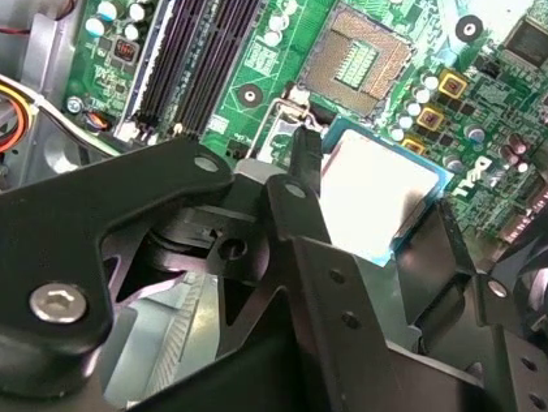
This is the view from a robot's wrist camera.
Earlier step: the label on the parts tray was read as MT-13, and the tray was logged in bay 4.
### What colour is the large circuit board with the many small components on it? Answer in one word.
Green

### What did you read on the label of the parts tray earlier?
It read MT-13.

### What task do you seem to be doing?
I seem to be installing a processor on a motherboard or removing one from it.

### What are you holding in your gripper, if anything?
I am holding a square computer processor between my fingers.

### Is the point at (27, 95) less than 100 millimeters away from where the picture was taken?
No.

